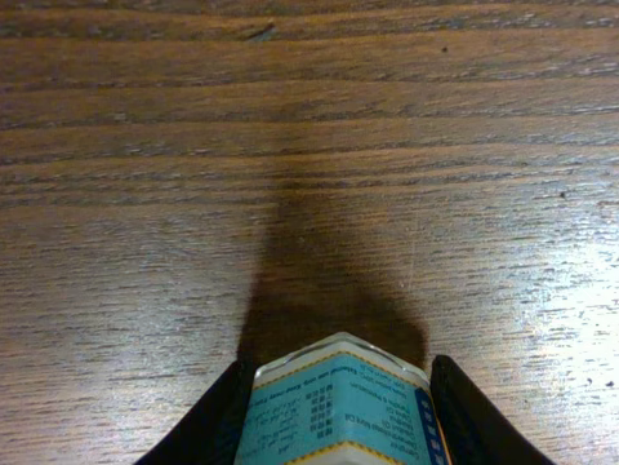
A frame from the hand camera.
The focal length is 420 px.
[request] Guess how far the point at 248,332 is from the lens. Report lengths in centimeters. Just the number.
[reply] 9.7
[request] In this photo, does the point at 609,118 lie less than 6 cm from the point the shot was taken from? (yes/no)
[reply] No.
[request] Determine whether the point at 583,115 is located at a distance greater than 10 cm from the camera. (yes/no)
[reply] No.
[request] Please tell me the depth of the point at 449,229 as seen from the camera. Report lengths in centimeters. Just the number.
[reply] 8.6
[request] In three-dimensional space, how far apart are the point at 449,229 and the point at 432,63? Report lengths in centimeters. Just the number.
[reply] 3.3
